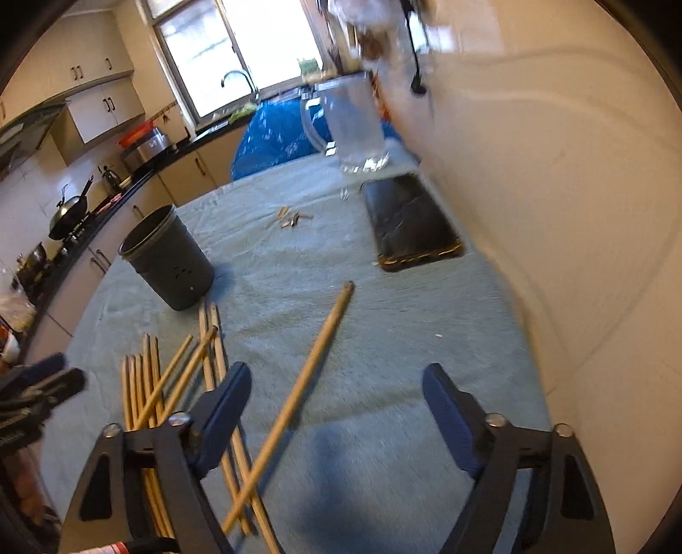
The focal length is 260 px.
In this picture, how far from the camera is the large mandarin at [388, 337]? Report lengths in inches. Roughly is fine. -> No large mandarin in this image
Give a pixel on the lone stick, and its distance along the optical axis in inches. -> [299, 396], 7 inches
